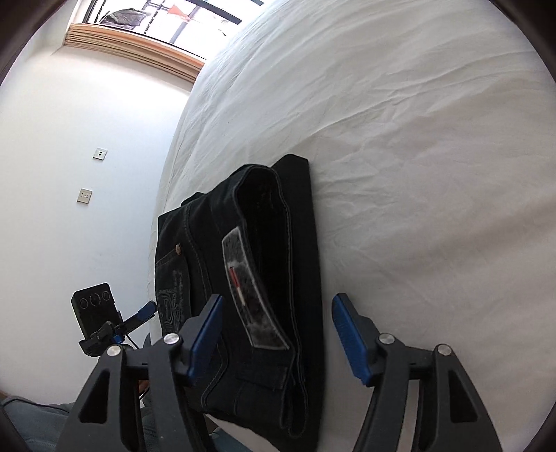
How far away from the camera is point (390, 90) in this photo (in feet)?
0.42

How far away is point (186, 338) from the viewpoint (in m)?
0.08

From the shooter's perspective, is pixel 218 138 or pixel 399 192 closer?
pixel 399 192

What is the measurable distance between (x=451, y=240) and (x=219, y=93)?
1.875 ft

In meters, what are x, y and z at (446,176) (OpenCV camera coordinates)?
(0.097, -0.036, 0.092)

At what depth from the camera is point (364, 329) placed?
0.08 m

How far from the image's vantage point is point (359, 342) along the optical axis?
0.247 feet

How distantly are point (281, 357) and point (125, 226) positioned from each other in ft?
4.39

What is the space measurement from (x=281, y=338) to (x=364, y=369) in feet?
0.21

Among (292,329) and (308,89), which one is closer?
(292,329)

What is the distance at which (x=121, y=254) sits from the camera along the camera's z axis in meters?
1.01

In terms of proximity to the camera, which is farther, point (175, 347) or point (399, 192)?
point (399, 192)

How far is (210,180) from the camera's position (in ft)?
1.02

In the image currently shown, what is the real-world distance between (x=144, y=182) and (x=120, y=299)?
0.78 metres

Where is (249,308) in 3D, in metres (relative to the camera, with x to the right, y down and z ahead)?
(-0.019, 0.045, 0.134)

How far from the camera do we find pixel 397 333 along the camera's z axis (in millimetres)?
94

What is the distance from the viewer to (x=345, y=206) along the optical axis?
0.14 m
